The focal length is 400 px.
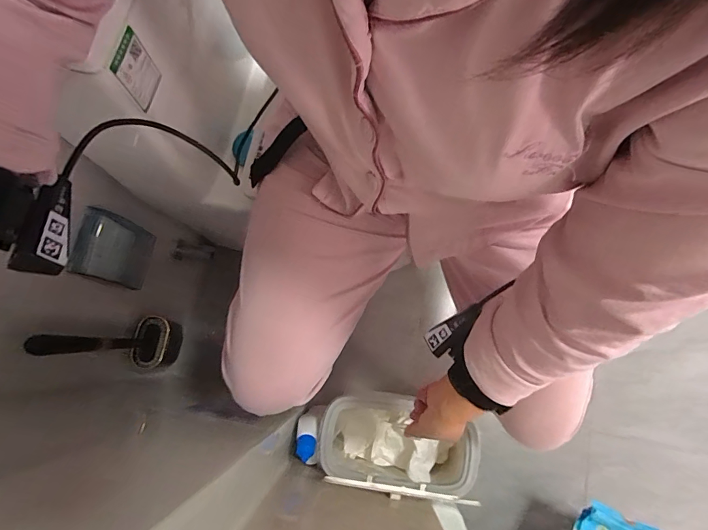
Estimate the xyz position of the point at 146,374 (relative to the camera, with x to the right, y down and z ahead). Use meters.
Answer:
(-0.390, 0.207, 0.737)

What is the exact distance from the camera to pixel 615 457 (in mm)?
840

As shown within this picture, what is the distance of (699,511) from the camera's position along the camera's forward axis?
82.8 centimetres

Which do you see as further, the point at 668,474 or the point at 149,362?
the point at 668,474

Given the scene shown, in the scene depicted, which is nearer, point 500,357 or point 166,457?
point 500,357

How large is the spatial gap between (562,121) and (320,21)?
0.136m

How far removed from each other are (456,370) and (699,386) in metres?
0.781

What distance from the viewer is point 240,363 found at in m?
0.417

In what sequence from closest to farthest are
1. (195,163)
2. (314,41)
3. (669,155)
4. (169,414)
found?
(669,155), (314,41), (195,163), (169,414)

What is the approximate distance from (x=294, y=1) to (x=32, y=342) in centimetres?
45.1

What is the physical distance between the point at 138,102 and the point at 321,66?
23.1cm

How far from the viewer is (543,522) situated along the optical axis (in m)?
0.800

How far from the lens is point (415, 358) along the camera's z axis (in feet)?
2.935

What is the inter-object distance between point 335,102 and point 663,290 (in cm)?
22.7

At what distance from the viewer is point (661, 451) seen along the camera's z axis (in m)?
0.841

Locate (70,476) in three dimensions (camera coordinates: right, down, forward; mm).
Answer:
(-443, 332, 606)

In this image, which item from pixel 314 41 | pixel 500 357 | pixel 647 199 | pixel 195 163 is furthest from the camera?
pixel 195 163

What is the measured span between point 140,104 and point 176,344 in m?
0.498

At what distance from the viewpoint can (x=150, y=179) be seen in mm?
662

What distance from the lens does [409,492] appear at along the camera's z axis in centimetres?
61.0

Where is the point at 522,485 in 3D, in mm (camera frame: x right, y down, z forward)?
(349, 461, 825)

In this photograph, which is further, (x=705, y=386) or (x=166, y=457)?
(x=705, y=386)

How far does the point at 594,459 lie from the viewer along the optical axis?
843mm
